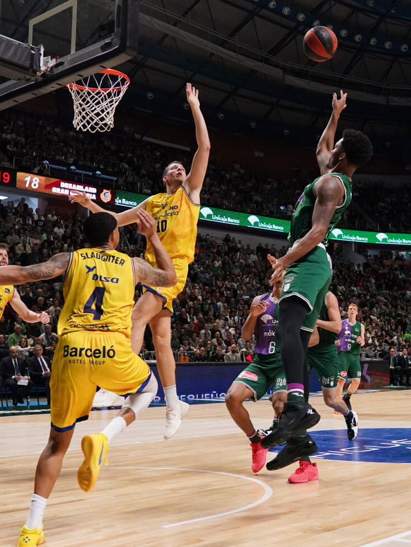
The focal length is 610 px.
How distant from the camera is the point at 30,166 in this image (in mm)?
22098

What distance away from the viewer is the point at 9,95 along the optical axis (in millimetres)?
6729

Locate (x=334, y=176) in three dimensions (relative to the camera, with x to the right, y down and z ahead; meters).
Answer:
(0.97, -0.73, 4.62)

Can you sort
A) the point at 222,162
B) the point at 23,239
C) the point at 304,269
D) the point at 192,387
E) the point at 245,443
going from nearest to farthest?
the point at 304,269 → the point at 245,443 → the point at 192,387 → the point at 23,239 → the point at 222,162

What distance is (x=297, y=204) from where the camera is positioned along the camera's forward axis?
196 inches

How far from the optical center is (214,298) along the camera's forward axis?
22.8m

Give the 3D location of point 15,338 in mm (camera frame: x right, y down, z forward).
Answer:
(-4238, 1444, 13672)

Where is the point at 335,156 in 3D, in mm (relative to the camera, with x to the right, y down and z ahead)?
(1043, -941, 4916)

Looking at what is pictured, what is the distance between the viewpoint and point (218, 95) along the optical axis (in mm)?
31021

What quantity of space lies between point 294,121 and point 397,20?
751 cm

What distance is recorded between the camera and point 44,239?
19.6 m

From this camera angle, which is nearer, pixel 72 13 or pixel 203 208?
pixel 72 13

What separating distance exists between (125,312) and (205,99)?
2853 centimetres

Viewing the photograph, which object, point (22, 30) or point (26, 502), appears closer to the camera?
point (26, 502)

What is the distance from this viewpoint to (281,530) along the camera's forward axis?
12.6 feet

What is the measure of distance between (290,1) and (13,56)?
23.0 metres

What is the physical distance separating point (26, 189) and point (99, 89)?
10731 millimetres

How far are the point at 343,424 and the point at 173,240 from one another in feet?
21.0

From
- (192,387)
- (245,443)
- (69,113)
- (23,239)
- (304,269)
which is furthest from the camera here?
(69,113)

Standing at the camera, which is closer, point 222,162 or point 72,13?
point 72,13

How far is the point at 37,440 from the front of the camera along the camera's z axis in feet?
27.7

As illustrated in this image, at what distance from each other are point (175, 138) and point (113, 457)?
26.7 metres

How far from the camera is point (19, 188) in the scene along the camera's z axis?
21.8 m
